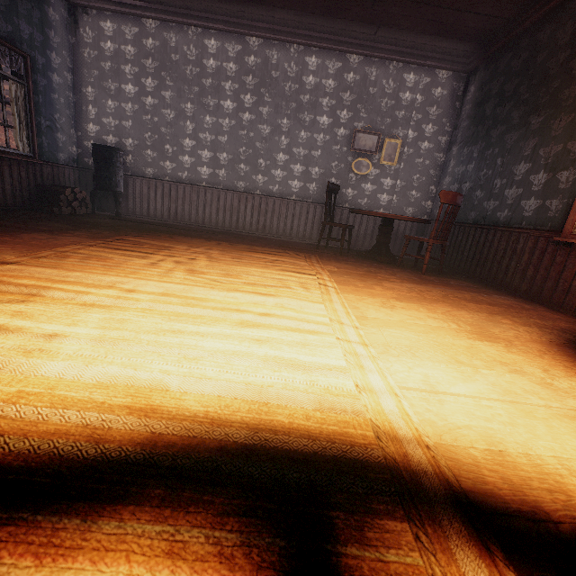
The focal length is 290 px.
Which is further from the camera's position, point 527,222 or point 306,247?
point 306,247

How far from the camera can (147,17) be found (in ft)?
18.0

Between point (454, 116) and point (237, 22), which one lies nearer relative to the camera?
point (237, 22)

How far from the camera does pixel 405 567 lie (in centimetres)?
58

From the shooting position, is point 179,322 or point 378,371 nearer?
point 378,371

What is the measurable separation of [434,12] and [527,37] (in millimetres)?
1443

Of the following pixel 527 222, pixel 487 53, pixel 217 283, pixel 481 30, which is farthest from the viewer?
pixel 487 53

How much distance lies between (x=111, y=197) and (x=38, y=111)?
5.83 ft

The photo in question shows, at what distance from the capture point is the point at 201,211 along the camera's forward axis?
255 inches

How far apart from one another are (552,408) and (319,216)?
18.6 ft

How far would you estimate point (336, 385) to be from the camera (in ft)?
3.72

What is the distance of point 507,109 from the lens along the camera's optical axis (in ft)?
15.0

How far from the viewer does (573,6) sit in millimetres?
3643

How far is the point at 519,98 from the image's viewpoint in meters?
4.33

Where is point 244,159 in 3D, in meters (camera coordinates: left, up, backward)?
(0.94, 2.77, -6.22)

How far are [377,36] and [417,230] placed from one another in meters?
3.82

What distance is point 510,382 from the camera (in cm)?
144

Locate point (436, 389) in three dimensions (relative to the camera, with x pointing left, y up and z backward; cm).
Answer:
(-65, -45, -127)

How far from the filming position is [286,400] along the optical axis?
1.01m

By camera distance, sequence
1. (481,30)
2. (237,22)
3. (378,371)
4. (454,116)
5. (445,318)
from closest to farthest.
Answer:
(378,371) < (445,318) < (481,30) < (237,22) < (454,116)

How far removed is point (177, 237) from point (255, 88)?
382 centimetres

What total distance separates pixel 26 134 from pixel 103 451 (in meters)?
6.49

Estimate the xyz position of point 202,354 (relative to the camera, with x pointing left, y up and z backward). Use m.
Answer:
(0.36, -0.28, -1.21)
